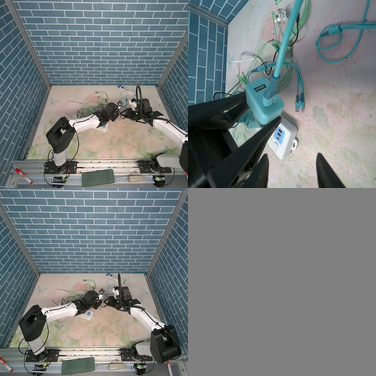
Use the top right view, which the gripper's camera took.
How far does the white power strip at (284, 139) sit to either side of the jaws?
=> To line the gripper up with the white power strip at (284, 139), it needs to move 0.012 m left.
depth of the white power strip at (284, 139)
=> Looking through the camera, the white power strip at (284, 139) is about 0.251 m away.
